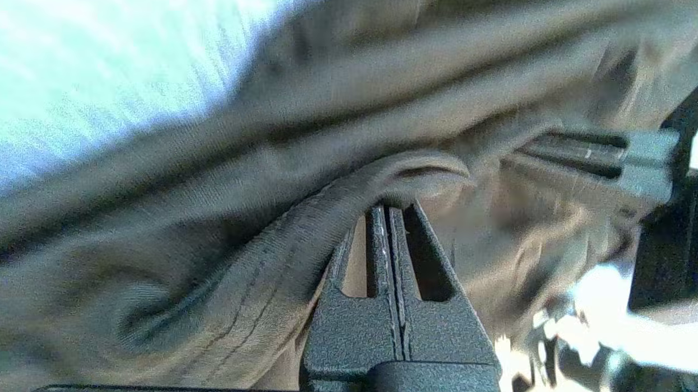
Question: Could you tell me how far apart point (582,371) and point (603,378) really are?
Answer: approx. 2.6 centimeters

Question: Between point (552,353) and point (588,339), how far is it?
Answer: approx. 5.7 centimeters

Question: What's the distance from my viewpoint to point (588,339)?
Answer: approx. 50.9 centimeters

Question: Quick one: depth of point (582,371)?
Answer: approx. 50.8 centimeters

